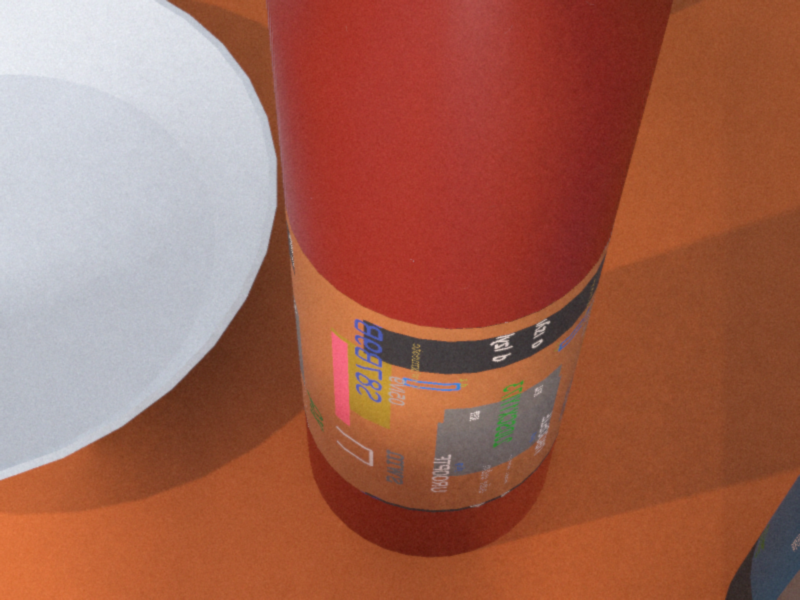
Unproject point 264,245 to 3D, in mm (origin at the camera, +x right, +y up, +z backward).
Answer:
(-48, 19, -472)

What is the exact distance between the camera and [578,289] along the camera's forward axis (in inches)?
13.28

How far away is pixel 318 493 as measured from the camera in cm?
47.0

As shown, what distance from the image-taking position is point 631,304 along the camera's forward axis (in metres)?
0.515

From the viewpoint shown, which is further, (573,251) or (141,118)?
(141,118)

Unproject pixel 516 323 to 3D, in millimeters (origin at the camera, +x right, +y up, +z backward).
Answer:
(29, -6, -330)

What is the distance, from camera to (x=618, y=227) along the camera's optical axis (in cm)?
53.4

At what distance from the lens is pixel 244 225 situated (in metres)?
0.498

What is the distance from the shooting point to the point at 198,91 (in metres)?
0.534

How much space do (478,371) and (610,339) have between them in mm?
171

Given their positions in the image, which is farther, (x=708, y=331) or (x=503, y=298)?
(x=708, y=331)

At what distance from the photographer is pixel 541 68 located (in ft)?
0.843

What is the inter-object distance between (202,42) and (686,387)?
23.2cm

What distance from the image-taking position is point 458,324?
0.325 meters

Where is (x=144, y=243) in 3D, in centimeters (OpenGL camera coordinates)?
(-10.1, 2.2, -52.1)

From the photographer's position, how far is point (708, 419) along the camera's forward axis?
0.489 m

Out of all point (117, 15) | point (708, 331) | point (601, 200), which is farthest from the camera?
point (117, 15)

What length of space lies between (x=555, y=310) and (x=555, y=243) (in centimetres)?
3.4

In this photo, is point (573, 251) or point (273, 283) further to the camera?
point (273, 283)

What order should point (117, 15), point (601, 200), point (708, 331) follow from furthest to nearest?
1. point (117, 15)
2. point (708, 331)
3. point (601, 200)

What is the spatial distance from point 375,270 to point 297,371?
18.9cm

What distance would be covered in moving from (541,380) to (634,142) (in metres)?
0.086

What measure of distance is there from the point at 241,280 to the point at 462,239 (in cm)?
18.9
